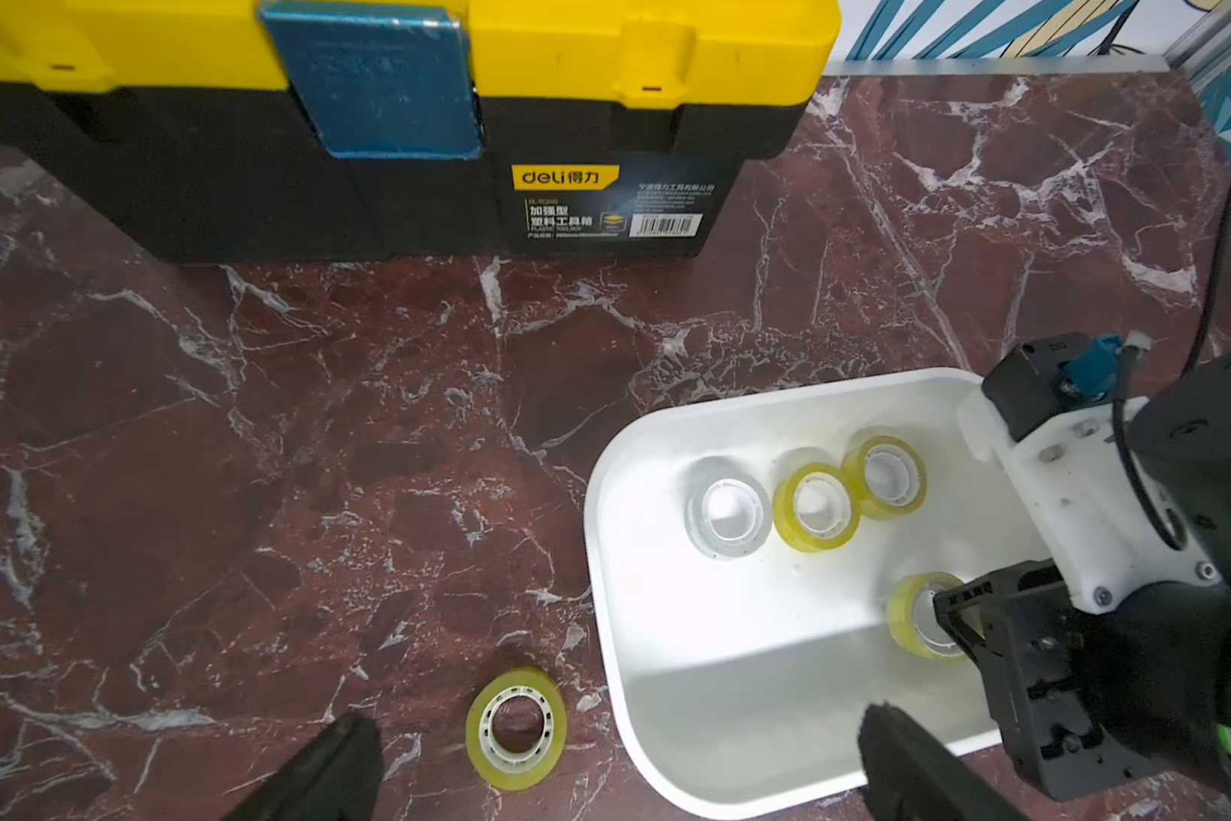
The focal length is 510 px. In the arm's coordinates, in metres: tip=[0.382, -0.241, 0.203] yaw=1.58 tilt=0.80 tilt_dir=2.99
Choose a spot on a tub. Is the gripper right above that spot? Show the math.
Tub: at (719, 698)
Spot straight below the gripper: (561, 657)
Gap right in the image: about 0.084 m
Gap up in the image: about -0.020 m
Image right, in the arm's axes = (cos(yaw), sin(yaw)) = (cos(1.58), sin(1.58)) = (-0.009, 1.000)
Image up, in the arm's axes = (-sin(yaw), cos(yaw)) = (-1.000, -0.009)
Move = gap right * image right + gap up * image up = 0.084 * (-0.009, 1.000) + (-0.020) * (-1.000, -0.009) = (0.019, 0.084) m
Goal = tip + move = (0.382, -0.241) + (0.019, 0.084) = (0.401, -0.157) m
Length of the move = sqrt(0.019^2 + 0.084^2) = 0.086 m
Lined up (within 0.02 m)? 0.086 >= 0.02, so no
